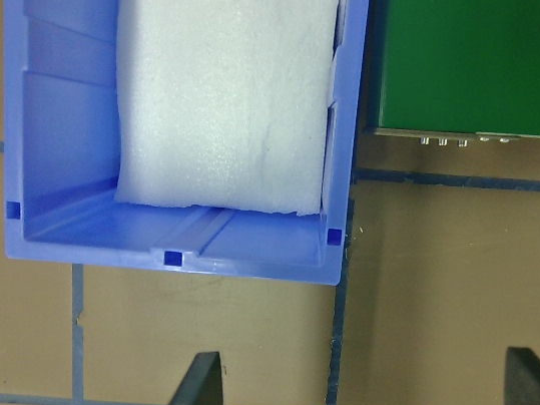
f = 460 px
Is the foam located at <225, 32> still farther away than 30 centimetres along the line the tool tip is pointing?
No

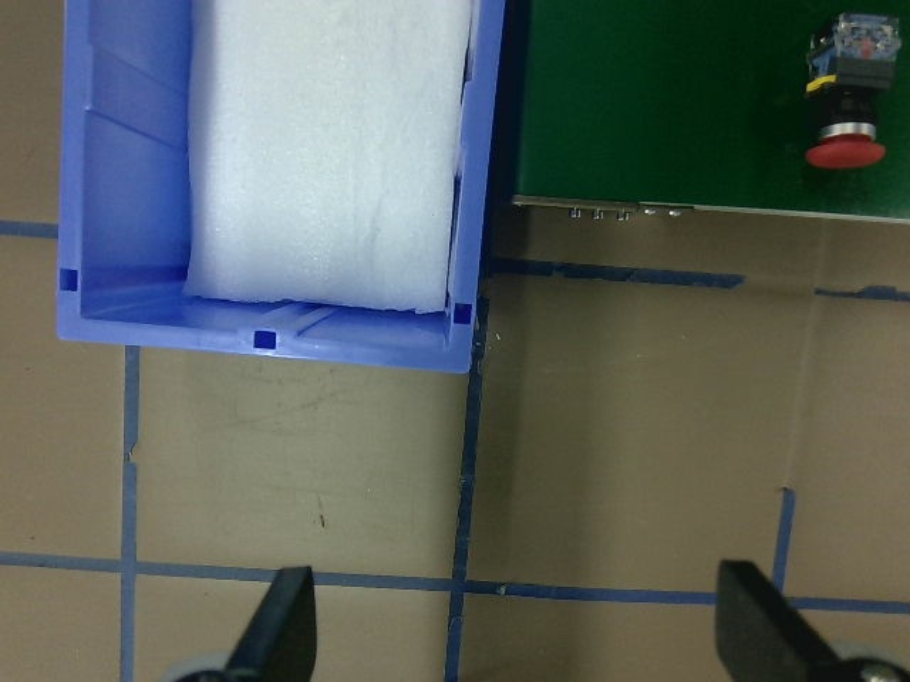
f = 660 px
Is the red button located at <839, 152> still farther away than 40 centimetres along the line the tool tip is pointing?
No

